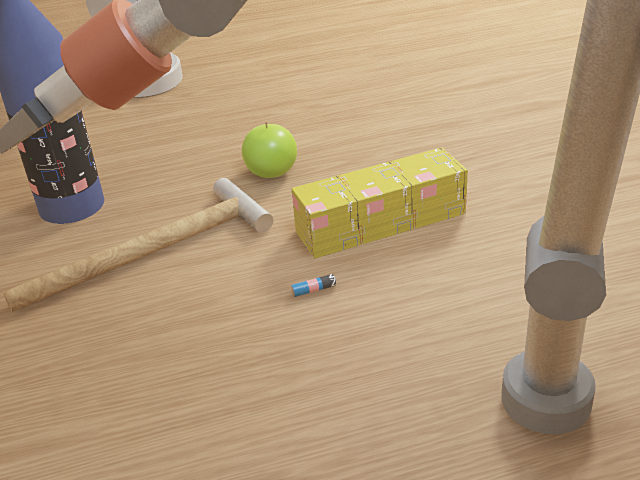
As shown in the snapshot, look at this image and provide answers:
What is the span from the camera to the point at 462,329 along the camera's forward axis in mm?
878

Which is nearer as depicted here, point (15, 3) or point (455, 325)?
point (455, 325)

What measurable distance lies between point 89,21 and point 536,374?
19.36 inches

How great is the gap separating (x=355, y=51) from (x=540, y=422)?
89.6cm

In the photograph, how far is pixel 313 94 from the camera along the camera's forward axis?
1350 millimetres

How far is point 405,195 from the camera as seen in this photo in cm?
99.4

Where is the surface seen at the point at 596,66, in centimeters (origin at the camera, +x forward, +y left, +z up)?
(56.4, -18.8, 11.8)

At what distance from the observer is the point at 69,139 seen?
1.033 meters

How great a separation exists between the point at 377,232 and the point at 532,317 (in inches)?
12.70

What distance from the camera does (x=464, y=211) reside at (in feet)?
3.430

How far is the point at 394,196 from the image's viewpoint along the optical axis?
988 mm

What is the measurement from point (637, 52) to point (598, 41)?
2.7cm

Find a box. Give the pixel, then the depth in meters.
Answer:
(379, 201), 0.984 meters

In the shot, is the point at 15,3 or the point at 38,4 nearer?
the point at 15,3

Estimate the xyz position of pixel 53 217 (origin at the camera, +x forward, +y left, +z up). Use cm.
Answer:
(108.6, 34.9, 2.9)

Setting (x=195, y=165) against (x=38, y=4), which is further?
(x=38, y=4)

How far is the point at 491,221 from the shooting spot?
1032 millimetres

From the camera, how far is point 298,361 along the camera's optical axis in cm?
85.5
